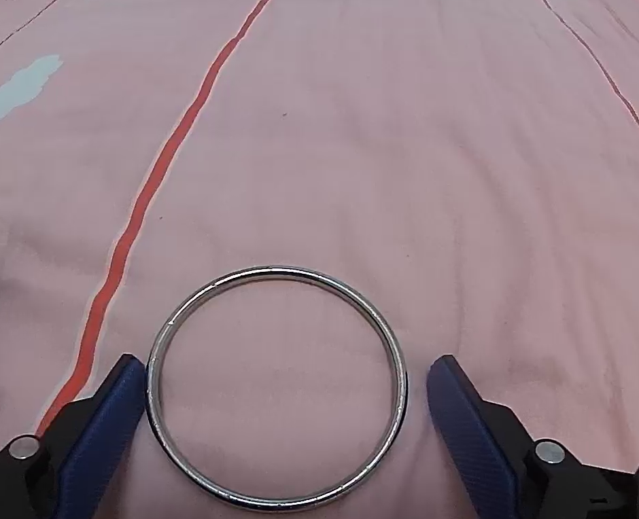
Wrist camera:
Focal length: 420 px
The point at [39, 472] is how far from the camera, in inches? It's about 2 in away.
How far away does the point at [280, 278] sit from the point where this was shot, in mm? Roughly 127 mm.
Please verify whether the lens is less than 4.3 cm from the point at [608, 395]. No.
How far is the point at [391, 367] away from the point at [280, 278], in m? It's about 0.04 m.
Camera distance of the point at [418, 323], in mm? 118 mm.
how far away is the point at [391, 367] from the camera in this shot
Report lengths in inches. It's roughly 4 in from the lens.
